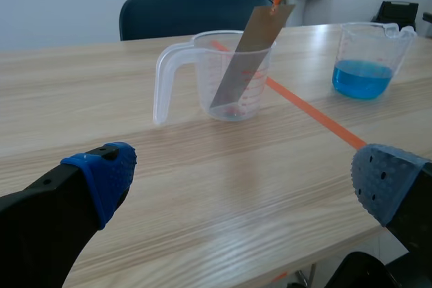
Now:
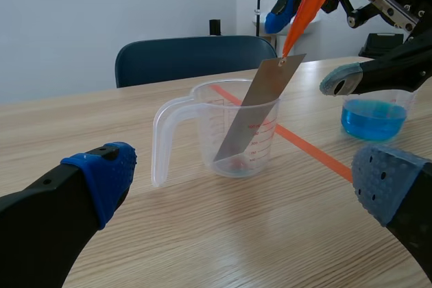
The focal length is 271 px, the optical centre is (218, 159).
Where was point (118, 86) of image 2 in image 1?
[122, 39]
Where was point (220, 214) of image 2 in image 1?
[212, 148]
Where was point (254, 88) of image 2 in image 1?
[247, 35]
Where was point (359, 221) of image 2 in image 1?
[332, 160]
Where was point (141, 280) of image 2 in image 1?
[143, 191]
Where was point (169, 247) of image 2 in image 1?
[167, 170]
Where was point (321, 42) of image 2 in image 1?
[332, 8]
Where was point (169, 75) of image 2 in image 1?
[172, 32]
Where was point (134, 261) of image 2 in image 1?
[137, 179]
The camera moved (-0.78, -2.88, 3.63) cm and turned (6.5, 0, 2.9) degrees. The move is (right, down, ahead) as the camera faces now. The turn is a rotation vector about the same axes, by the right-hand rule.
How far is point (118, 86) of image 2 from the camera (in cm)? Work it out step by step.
Match in image 1: (122, 39)
Lens distortion: small
Without the rotation = (122, 39) rotated by (-6.5, 0, -2.9) degrees = (121, 79)
Disparity in y = 79 − 86 = -7 px, too small to triangulate
Depth by eye ≈ 66.3 cm
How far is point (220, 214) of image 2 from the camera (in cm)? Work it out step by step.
Match in image 1: (212, 148)
Lens distortion: small
Without the rotation = (212, 148) rotated by (-6.5, 0, -2.9) degrees = (212, 179)
Disparity in y = 179 − 214 = -35 px
Pixels from centre = 179 − 159 = 20 px
Depth = (focal length × move down − pixels from centre × move ahead) ÷ disparity = (271 × (-2.88) − 20 × 3.63) ÷ (-35) = (-780.48 − 72.6) ÷ (-35) = -853.08 ÷ (-35) = 24.4 cm
